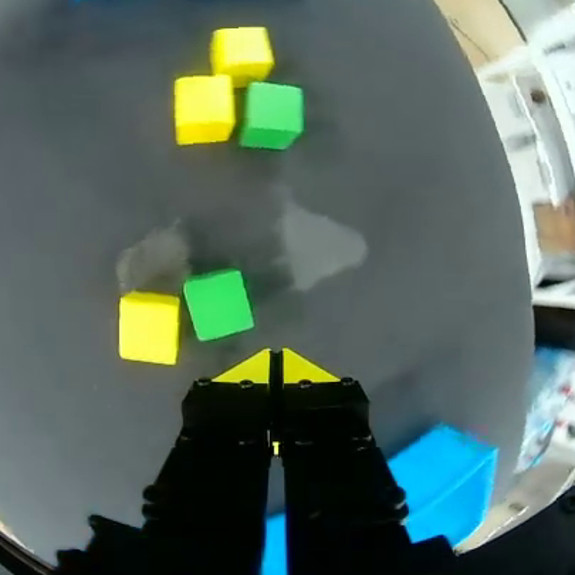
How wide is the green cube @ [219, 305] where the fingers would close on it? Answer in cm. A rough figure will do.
Looks like 3 cm.
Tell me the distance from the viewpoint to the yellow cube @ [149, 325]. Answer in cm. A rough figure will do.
The depth is 13 cm.
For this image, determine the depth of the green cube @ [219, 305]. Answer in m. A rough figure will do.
That's 0.14 m.
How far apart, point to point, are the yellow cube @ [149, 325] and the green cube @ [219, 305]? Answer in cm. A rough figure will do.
Estimated: 4 cm.
